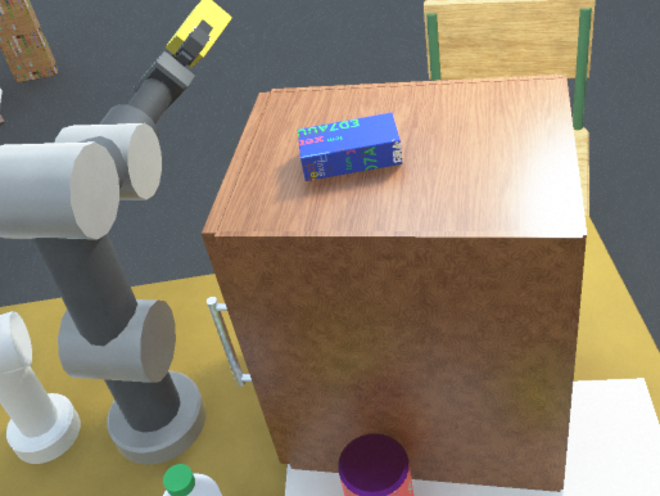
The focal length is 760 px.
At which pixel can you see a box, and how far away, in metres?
(349, 147), 0.700 metres

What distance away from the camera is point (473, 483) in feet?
2.93

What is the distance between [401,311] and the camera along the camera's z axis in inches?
27.92

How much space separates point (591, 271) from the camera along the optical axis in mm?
1104

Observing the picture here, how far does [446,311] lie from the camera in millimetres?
699

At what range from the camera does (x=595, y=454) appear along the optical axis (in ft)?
2.96

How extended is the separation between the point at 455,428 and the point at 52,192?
47.6cm

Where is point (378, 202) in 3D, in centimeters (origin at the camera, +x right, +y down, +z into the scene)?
(4.3, -4.1, 68.1)

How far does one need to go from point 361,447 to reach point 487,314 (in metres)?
0.23

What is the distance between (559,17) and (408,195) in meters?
1.45

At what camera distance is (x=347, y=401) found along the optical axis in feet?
2.70

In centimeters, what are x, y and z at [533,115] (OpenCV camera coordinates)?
(19.6, -12.8, 74.1)

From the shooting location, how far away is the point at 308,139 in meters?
0.72

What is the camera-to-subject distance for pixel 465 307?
69.2 cm

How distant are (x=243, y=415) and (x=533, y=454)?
373 millimetres

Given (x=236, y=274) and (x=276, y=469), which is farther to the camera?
(x=276, y=469)

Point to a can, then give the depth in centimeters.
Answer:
(378, 488), 78.6 centimeters
